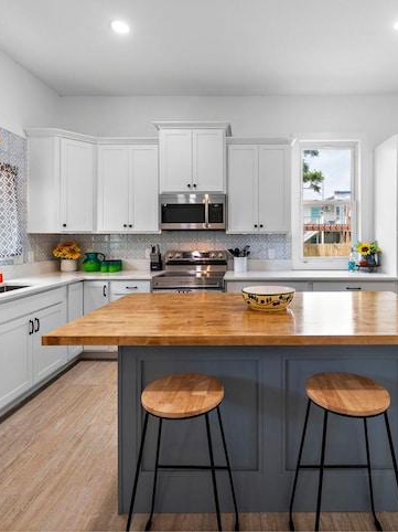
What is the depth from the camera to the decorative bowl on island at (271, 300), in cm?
190.8
